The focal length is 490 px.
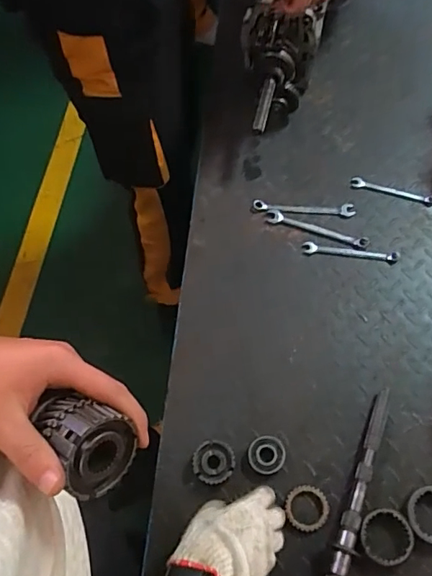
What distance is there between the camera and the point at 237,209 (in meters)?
0.865

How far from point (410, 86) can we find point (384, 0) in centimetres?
22.5

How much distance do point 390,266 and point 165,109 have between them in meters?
0.499

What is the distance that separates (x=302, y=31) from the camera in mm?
856

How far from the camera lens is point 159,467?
0.671 meters

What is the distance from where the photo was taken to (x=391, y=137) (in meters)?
0.910

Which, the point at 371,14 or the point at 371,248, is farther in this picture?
the point at 371,14

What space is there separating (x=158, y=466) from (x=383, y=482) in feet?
1.014

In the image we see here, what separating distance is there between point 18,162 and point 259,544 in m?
1.745

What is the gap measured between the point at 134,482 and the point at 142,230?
1.872 ft

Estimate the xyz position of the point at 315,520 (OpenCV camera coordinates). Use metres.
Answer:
(0.131, 0.305, 0.622)

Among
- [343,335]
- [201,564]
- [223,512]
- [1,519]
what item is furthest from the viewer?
[343,335]

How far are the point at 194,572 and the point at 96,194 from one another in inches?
53.53

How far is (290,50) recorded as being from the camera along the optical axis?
86.0 cm

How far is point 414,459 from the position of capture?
0.658 metres

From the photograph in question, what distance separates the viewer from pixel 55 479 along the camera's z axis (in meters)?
0.283

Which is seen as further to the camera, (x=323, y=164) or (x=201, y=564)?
(x=323, y=164)

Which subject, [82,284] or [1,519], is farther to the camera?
[82,284]

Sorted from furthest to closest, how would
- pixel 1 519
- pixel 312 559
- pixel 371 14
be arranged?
pixel 371 14 > pixel 312 559 > pixel 1 519

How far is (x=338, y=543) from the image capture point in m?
0.588

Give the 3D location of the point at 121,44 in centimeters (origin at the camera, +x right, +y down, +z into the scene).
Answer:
(-15.5, -40.2, 86.0)

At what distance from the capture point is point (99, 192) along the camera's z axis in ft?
5.346

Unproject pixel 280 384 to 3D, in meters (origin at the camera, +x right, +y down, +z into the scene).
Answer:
(0.095, 0.143, 0.711)
